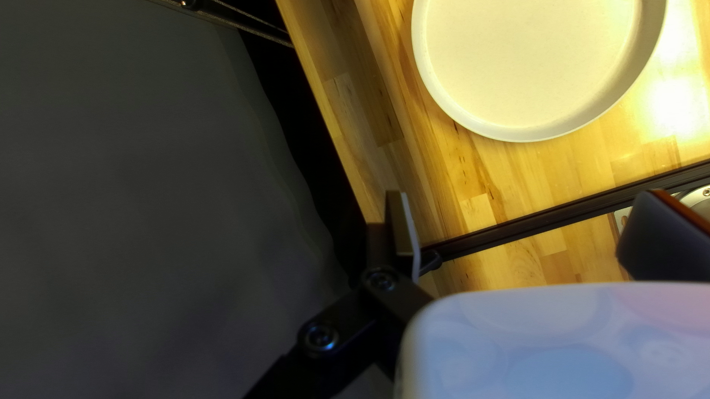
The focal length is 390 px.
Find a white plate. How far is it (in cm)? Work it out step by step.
Pixel: (531, 62)
Opposite edges: (419, 70), (641, 70)
Apparent size = 641 - 419 = 222 px
Physical size ~ 22.5 cm
Depth = focal length * physical size / apparent size = 390 * 22.5 / 222 = 39.5 cm
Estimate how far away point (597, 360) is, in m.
0.07
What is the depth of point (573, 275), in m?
0.50
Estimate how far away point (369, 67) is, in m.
0.46
